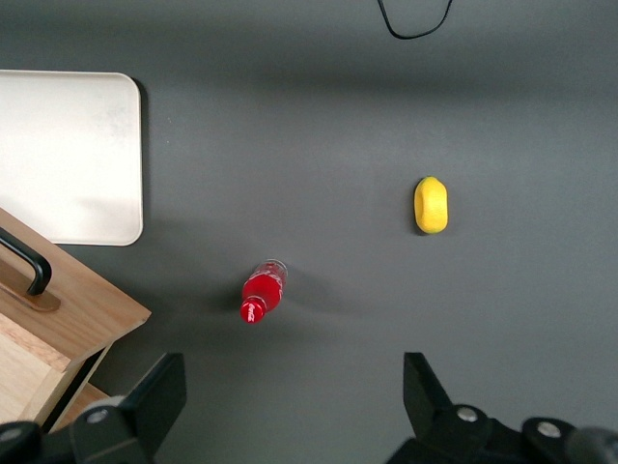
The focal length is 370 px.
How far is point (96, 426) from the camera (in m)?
0.097
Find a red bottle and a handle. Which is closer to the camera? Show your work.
Red bottle: at (263, 290), depth ≈ 46.2 cm
Handle: at (42, 266), depth ≈ 33.3 cm
Compare the depths: 33.3 < 46.2
Closer to the camera: handle
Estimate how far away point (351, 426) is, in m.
0.638
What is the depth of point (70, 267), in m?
0.419
